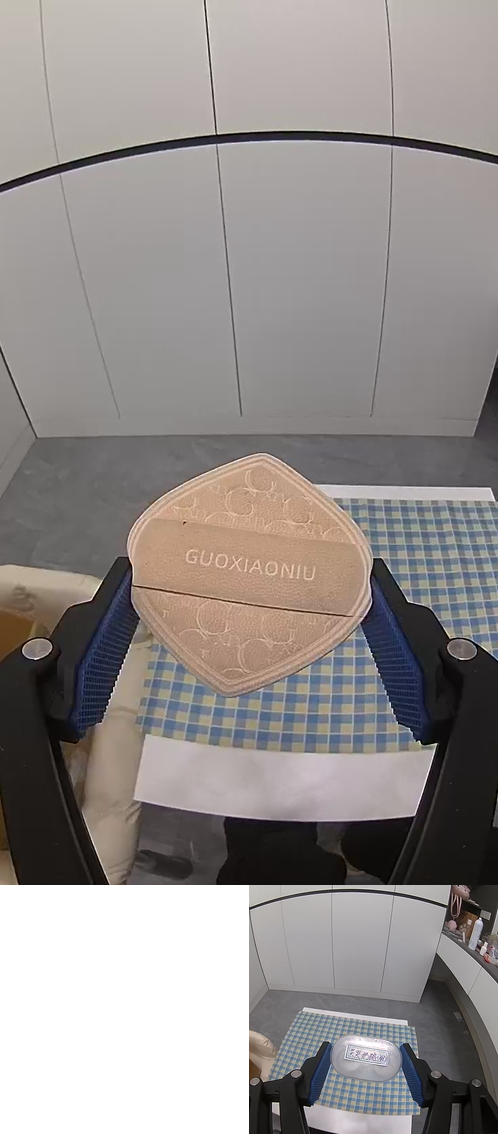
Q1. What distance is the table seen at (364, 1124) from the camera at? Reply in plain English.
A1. The table seen at (364, 1124) lies at roughly 37.8 centimetres from the camera.

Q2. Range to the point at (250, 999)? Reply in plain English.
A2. The distance from the camera to the point at (250, 999) is 117.6 centimetres.

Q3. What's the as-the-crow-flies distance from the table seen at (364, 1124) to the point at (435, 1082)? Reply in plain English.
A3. The straight-line distance between the table seen at (364, 1124) and the point at (435, 1082) is 46.5 centimetres.

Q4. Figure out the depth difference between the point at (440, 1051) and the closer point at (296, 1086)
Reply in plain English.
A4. Compared with the point at (296, 1086), the point at (440, 1051) is farther from the lens by 108.4 centimetres.

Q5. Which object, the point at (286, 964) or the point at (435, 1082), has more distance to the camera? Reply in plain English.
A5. Between the point at (286, 964) and the point at (435, 1082), the one lying at greater depth is the point at (286, 964).

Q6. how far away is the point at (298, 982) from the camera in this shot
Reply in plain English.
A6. In camera coordinates, the point at (298, 982) has a depth of 142.5 centimetres.

